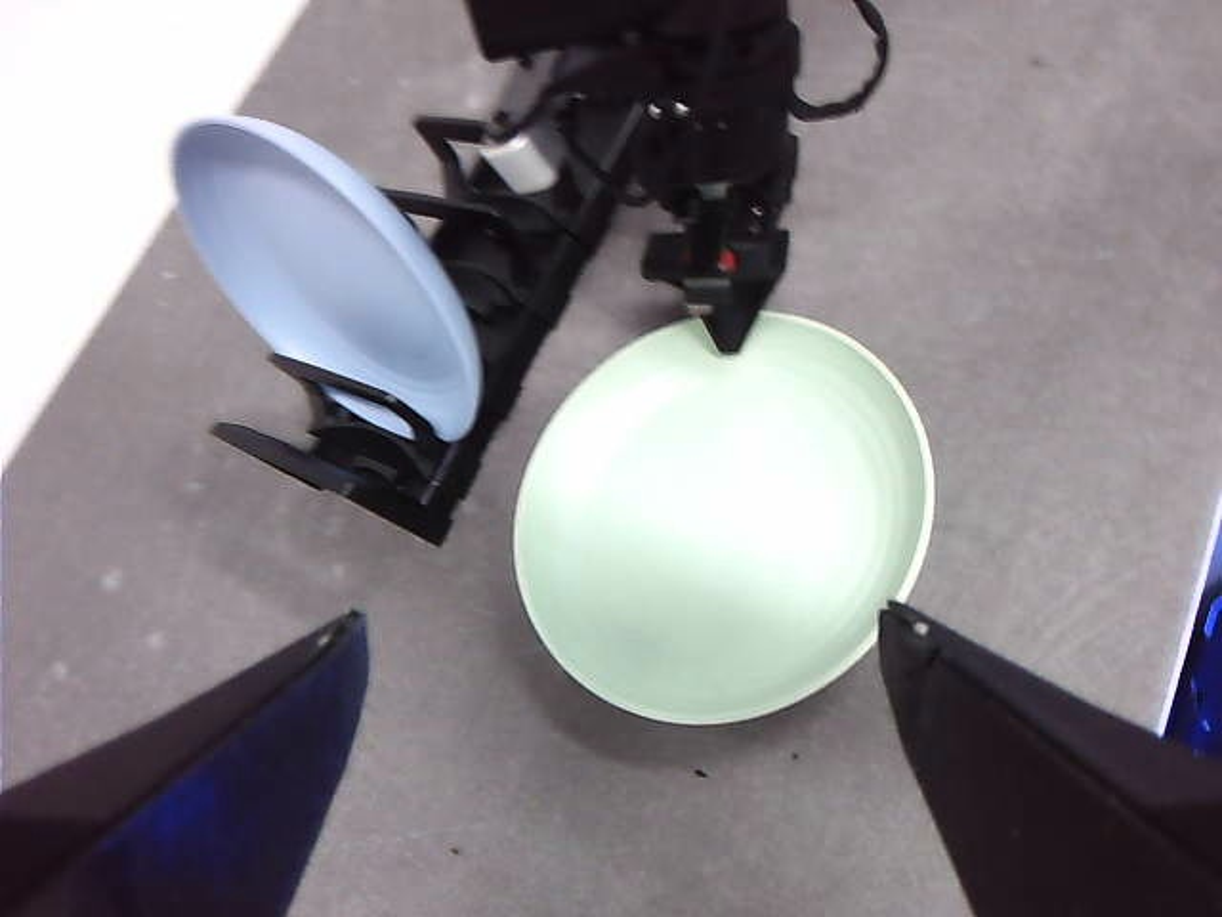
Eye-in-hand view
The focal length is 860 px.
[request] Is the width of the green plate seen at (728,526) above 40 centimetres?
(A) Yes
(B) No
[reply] (B)
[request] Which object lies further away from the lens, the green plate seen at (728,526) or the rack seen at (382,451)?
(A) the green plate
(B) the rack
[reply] (B)
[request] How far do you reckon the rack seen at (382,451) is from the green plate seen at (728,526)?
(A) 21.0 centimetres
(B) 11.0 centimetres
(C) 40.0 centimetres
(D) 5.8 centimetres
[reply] (A)
